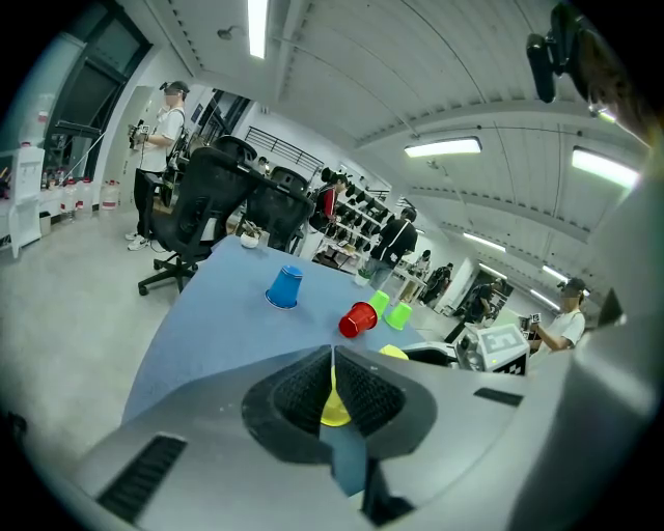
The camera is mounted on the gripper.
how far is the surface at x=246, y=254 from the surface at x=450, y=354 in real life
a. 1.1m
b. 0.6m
b. 0.6m
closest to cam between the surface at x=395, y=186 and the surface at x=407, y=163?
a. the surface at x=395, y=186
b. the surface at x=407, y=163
b. the surface at x=407, y=163
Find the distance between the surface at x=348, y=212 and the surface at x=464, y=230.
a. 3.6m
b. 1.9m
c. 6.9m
a. 3.6m
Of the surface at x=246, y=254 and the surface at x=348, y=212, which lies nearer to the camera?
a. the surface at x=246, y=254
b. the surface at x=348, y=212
a. the surface at x=246, y=254
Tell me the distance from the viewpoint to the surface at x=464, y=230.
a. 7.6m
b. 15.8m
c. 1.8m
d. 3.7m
d. 3.7m
